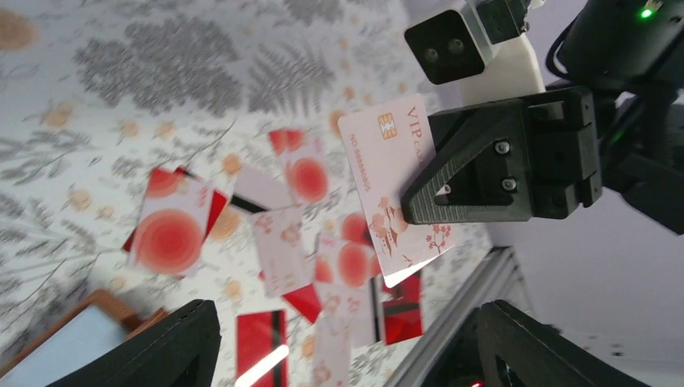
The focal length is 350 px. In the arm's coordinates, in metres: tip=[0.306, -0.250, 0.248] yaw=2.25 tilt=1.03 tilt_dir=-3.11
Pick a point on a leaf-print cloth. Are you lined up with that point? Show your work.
Leaf-print cloth: pixel (148, 84)
Going straight down, the gripper lands at: (134, 313)
Gap right in the image ≈ -0.015 m, after correcting for the viewing angle (in raw pixels, the point is right of the landing spot)
Gap up in the image ≈ 0.191 m
Image right, in the arm's axes = (cos(yaw), sin(yaw)) = (cos(2.25), sin(2.25)) = (-0.628, 0.778)
Image up, in the arm's axes = (-sin(yaw), cos(yaw)) = (-0.778, -0.628)
Move = gap right · image right + gap up · image up = -0.015 · (-0.628, 0.778) + 0.191 · (-0.778, -0.628) = (-0.139, -0.132) m
New position = tip + move = (0.306, -0.250) + (-0.139, -0.132) = (0.167, -0.382) m
Distance to move = √((-0.139)² + (-0.132)²) = 0.192 m
Lined up (within 0.02 m)? 0.192 ≥ 0.02, so no
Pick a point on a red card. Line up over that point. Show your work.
Red card: pixel (262, 346)
Going straight down, the gripper lands at: (134, 313)
Gap right in the image ≈ 0.119 m
Gap up in the image ≈ -0.031 m
Image right, in the arm's axes = (cos(yaw), sin(yaw)) = (cos(2.25), sin(2.25)) = (-0.628, 0.778)
Image up, in the arm's axes = (-sin(yaw), cos(yaw)) = (-0.778, -0.628)
Move = gap right · image right + gap up · image up = 0.119 · (-0.628, 0.778) + (-0.031) · (-0.778, -0.628) = (-0.051, 0.112) m
New position = tip + move = (0.306, -0.250) + (-0.051, 0.112) = (0.255, -0.138) m
Distance to move = √((-0.051)² + 0.112²) = 0.123 m
Lined up to begin with (within 0.02 m)? 0.123 ≥ 0.02, so no
